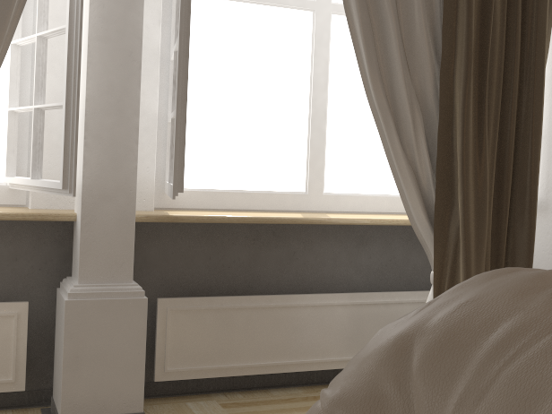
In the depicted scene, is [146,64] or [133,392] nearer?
[133,392]

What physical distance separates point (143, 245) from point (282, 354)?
2.59 feet

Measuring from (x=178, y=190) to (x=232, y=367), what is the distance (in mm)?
968

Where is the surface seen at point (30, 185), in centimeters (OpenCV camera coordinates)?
(-94, -8, 313)

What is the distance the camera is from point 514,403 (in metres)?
0.69

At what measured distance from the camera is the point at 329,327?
3.67 m

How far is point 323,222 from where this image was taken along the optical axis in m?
3.48

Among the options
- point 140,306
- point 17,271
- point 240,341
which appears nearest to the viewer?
point 140,306

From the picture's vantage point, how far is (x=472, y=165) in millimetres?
3049

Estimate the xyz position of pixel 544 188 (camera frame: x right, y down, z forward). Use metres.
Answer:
(1.19, -0.08, 3.46)

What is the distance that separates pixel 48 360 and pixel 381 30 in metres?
1.90

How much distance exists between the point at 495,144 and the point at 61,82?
179 cm

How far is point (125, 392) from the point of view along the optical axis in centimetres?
306

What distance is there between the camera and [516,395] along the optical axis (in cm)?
70

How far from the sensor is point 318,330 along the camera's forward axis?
3655 millimetres

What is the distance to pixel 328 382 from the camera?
379cm

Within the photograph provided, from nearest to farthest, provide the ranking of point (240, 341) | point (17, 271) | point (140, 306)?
1. point (140, 306)
2. point (17, 271)
3. point (240, 341)

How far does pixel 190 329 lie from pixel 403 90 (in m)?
1.36

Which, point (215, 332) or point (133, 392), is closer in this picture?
point (133, 392)

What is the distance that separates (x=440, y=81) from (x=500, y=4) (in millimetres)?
439

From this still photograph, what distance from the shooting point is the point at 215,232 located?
11.7ft

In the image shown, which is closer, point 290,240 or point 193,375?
point 193,375

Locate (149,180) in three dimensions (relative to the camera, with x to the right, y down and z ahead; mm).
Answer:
(-542, -115, 3458)
